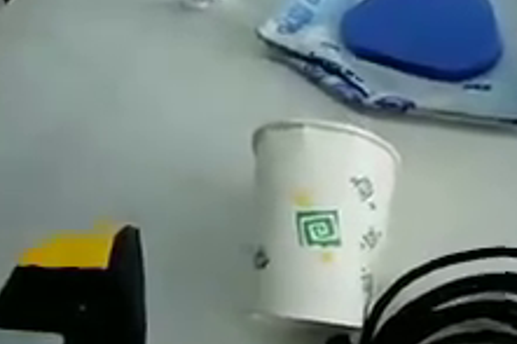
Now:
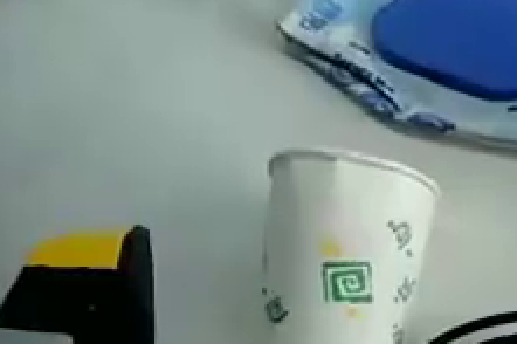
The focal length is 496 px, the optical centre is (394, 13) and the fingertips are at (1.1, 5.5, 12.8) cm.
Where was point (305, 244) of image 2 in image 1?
[280, 199]
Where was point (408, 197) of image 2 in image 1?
[368, 158]
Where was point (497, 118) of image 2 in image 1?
[452, 95]
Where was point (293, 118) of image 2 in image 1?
[272, 110]
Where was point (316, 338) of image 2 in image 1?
[294, 281]
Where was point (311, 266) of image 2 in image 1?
[286, 216]
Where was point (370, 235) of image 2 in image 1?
[336, 188]
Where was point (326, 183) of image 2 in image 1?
[295, 146]
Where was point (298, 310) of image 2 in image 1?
[277, 257]
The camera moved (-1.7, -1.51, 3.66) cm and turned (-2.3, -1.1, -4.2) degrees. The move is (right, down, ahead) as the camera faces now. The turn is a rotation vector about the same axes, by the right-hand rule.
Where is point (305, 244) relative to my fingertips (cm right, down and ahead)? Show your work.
In image 1: (280, 199)
Lens distortion: too large to triangulate
Depth by eye ≈ 15.8 cm
Right of the camera ≈ -3.1 cm
Down from the camera ≈ 8.1 cm
Offset = (right, down, depth) - fingertips = (-3.1, 8.1, 15.8) - (1.1, 5.5, 12.8) = (-4.2, 2.6, 3.0) cm
If I closed now, would that point be between the fingertips? no
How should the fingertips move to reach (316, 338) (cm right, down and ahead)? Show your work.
In image 1: (294, 281)
Lens distortion: too large to triangulate
Depth by eye ≈ 13.9 cm
Right of the camera ≈ -2.6 cm
Down from the camera ≈ 10.9 cm
Offset = (right, down, depth) - fingertips = (-2.6, 10.9, 13.9) - (1.1, 5.5, 12.8) = (-3.7, 5.4, 1.1) cm
If I closed now, would that point be between the fingertips? no
